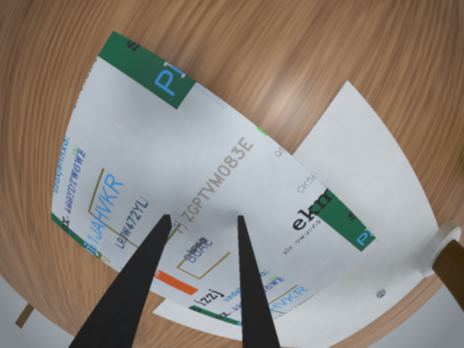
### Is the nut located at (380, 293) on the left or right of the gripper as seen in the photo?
Right, judging by the image.

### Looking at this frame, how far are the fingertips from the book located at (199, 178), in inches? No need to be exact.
1 inch.

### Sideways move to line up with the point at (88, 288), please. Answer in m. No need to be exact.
Just about 0.17 meters to the left.

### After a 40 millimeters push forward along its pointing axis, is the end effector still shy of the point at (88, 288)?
nope

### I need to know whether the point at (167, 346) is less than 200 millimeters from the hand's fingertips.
nope

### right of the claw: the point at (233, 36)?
yep

